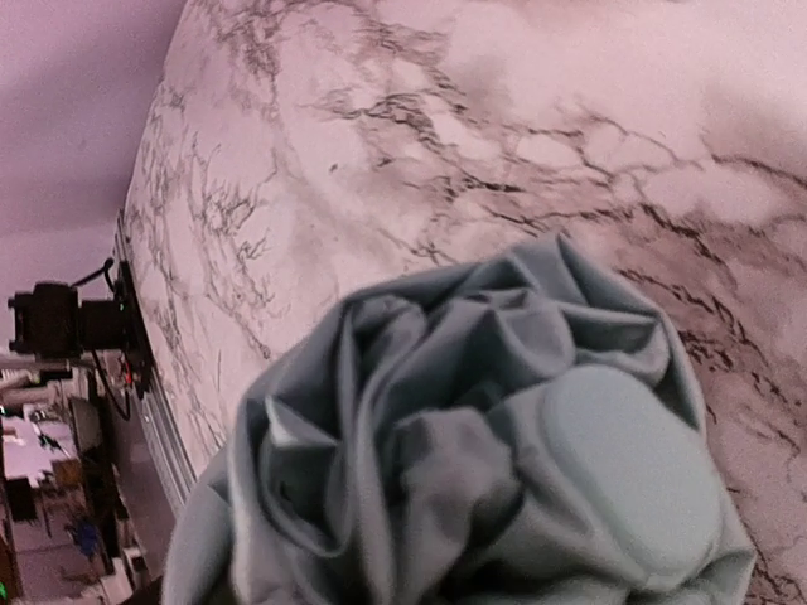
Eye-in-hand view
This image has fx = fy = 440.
[request] Please report the distance between the fingertips and the cloth at pixel (481, 435).
[reply] About 4.1 cm
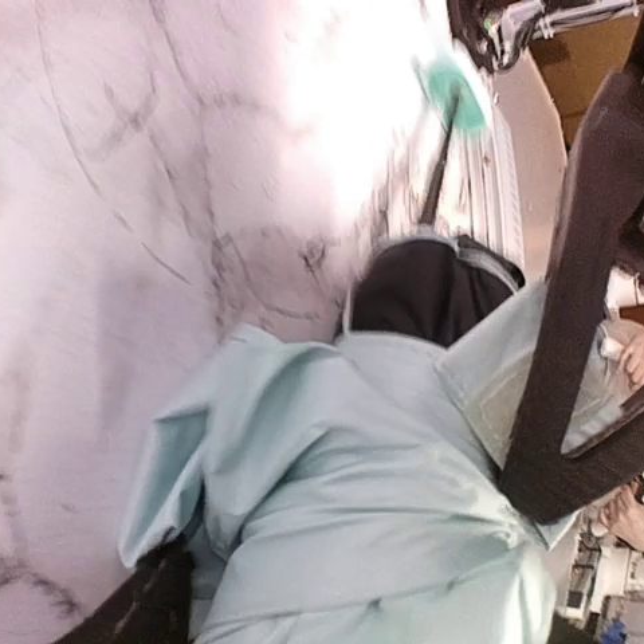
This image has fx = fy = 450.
[request] Please report the distance between the fingertips and the cloth at pixel (325, 472).
[reply] About 2.8 cm
